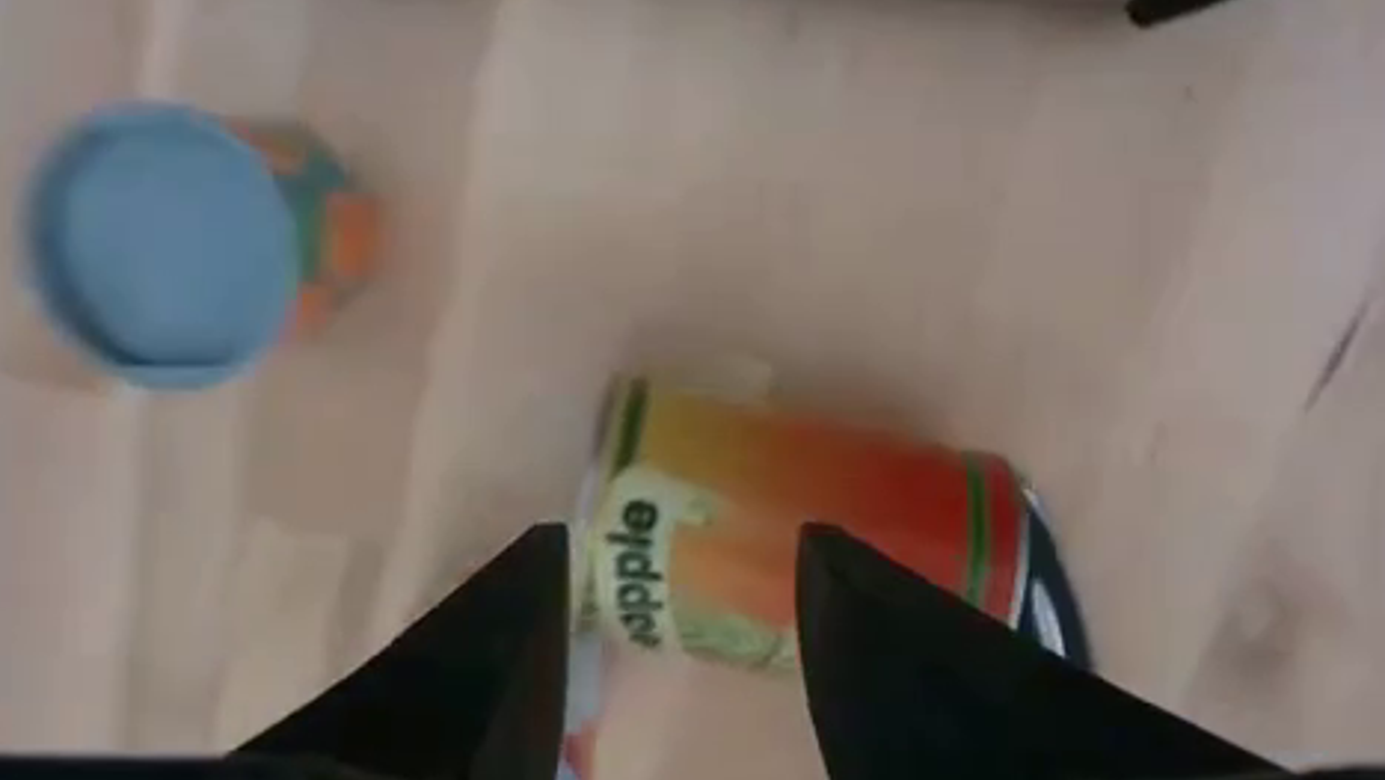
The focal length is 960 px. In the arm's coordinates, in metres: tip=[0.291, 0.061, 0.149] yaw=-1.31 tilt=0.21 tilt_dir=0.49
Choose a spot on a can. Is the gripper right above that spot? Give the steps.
Can: at (722, 473)
Spot straight below the gripper: (661, 407)
Error right in the picture ≈ 0.013 m
Error up in the picture ≈ -0.013 m
Picture right, in the arm's axes = (cos(yaw), sin(yaw)) = (cos(-1.31), sin(-1.31)) = (0.258, -0.966)
Picture up, in the arm's axes = (-sin(yaw), cos(yaw)) = (0.966, 0.258)
Move = error right * picture right + error up * picture up = 0.013 * (0.258, -0.966) + (-0.013) * (0.966, 0.258) = (-0.009, -0.016) m
Target = tip + move = (0.291, 0.061) + (-0.009, -0.016) = (0.282, 0.045) m
Length of the move = sqrt((-0.009)^2 + (-0.016)^2) = 0.018 m
Lined up (within 0.02 m)? 0.018 < 0.02, so yes
